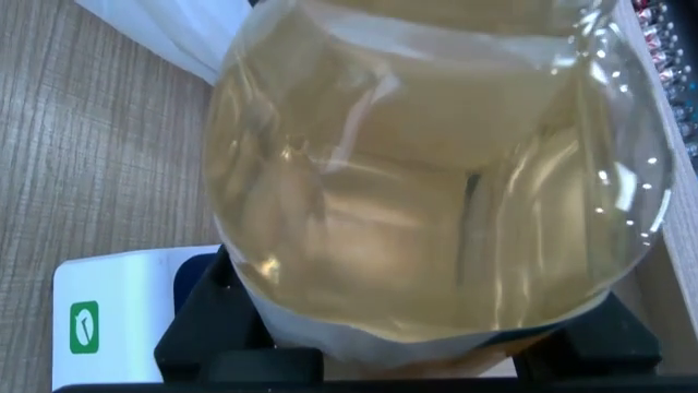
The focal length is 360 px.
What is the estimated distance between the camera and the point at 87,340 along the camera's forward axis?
0.129 m

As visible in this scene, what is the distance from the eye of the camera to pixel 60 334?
0.136 meters

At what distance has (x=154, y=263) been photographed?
0.423ft

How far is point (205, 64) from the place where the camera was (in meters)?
0.212

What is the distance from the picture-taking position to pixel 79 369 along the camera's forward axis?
129 millimetres

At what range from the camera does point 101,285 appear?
13.0 centimetres

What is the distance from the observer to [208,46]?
19.9 cm

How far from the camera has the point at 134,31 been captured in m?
0.189
